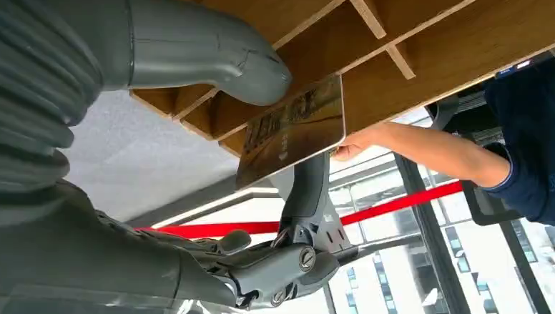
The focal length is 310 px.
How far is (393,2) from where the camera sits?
0.393 feet

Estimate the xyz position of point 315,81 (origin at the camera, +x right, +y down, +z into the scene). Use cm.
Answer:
(1.7, -3.4, 14.0)

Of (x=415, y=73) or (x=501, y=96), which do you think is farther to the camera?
(x=501, y=96)

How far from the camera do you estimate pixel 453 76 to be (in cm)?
12.8

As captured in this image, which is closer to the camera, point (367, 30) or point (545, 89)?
point (367, 30)

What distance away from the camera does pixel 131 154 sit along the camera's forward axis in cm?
237.9

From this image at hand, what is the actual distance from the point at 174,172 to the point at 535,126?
2.82m

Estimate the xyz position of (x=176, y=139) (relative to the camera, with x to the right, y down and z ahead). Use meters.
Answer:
(-0.747, -0.127, 2.296)

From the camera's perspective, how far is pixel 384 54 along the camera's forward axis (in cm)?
15.0

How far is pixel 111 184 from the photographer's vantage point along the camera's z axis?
2.95m

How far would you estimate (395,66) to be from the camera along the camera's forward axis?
14.5 centimetres

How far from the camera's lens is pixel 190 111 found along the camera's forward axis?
159mm

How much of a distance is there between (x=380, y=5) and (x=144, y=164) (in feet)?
9.07

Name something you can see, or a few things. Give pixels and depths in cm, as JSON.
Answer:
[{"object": "card", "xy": [294, 127], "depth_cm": 13.9}]

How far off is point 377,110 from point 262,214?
3460 millimetres

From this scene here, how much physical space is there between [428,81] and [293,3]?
0.223 ft

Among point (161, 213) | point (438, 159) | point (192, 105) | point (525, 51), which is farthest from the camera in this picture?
point (161, 213)

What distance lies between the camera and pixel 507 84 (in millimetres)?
719
